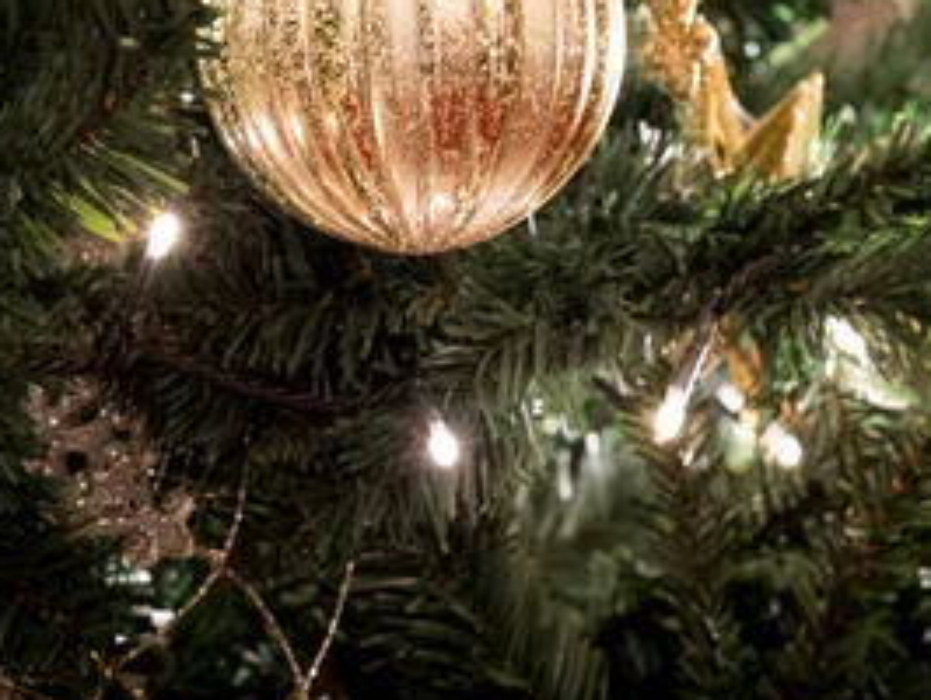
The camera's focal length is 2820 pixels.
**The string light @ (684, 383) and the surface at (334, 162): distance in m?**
0.094 m.

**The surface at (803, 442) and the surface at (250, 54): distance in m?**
0.174 m.

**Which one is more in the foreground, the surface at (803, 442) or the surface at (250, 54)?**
The surface at (250, 54).

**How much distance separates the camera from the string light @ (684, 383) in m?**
0.518 m.

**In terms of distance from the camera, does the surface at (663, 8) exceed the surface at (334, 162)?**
Yes.

